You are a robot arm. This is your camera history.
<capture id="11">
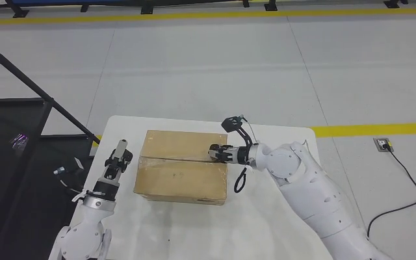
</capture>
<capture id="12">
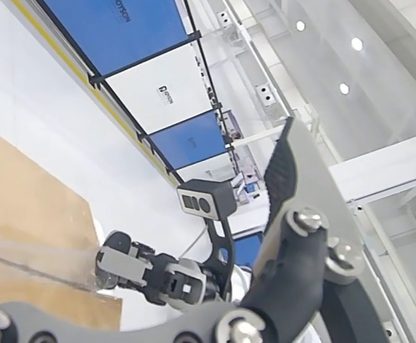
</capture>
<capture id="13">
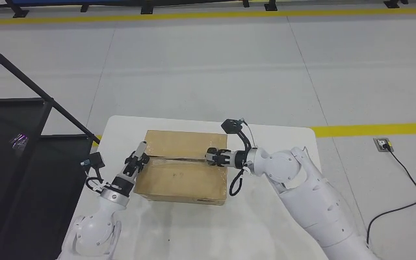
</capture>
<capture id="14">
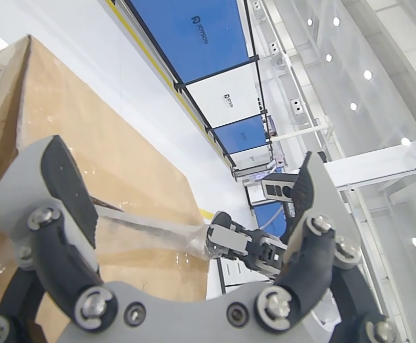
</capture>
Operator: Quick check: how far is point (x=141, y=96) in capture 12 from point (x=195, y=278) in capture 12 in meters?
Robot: About 3.36 metres.
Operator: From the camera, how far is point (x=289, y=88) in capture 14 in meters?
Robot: The camera is 6.45 metres from point (x=289, y=88) in capture 14.
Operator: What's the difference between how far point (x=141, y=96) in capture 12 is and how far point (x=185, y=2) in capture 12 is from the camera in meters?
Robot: 0.86 metres farther.
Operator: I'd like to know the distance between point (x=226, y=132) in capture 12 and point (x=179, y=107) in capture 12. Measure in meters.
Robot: Straight line: 0.93 metres.
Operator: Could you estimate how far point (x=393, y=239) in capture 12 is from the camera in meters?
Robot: The camera is 6.97 metres from point (x=393, y=239) in capture 12.
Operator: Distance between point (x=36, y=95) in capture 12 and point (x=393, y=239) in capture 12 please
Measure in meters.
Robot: ~6.64 metres
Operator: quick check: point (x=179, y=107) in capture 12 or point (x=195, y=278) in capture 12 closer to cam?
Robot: The closer one is point (x=195, y=278) in capture 12.
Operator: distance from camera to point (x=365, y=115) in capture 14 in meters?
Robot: It's about 6.04 metres away.
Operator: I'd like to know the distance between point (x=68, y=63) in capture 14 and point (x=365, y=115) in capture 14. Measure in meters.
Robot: About 6.69 metres.
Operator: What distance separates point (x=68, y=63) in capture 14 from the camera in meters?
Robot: That's 1.25 metres.
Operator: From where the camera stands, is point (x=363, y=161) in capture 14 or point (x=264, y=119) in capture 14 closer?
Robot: Looks like point (x=264, y=119) in capture 14.
